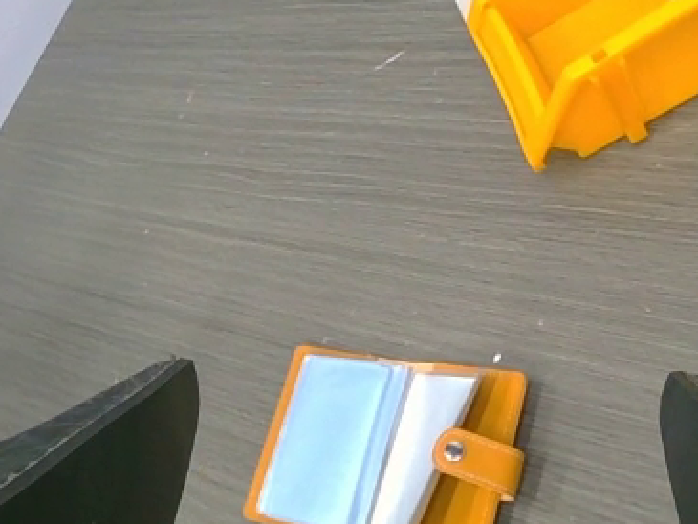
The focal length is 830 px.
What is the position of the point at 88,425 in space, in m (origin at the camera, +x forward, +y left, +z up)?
(0.115, 0.035, -0.022)

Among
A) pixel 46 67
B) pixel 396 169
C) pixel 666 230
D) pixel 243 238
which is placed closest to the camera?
pixel 666 230

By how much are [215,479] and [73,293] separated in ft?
0.734

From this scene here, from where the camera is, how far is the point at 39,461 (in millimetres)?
101

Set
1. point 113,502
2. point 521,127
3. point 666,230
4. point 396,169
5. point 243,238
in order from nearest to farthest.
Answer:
point 113,502 → point 666,230 → point 521,127 → point 396,169 → point 243,238

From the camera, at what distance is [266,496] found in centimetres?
46.0

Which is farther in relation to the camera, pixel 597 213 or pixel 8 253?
pixel 8 253

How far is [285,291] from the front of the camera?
20.89 inches

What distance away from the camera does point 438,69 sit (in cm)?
54.0

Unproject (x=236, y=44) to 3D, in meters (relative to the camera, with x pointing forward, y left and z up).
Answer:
(0.673, 0.087, 0.171)

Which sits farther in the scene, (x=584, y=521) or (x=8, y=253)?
(x=8, y=253)

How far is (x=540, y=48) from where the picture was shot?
1.626 feet

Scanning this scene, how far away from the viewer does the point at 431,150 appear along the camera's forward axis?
514 mm

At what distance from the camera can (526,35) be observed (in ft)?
1.650

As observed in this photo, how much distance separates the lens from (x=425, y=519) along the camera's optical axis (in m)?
0.392

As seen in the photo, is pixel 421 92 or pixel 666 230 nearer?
pixel 666 230

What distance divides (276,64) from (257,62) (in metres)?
0.022

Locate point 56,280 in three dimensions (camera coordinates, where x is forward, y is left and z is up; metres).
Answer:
(0.669, 0.225, -0.015)

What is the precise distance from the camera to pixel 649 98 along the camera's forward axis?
0.417m

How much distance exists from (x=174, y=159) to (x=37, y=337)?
0.170 meters

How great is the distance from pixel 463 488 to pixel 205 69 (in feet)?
1.401

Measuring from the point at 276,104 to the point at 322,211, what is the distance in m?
0.114

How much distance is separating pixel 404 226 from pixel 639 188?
0.142 m
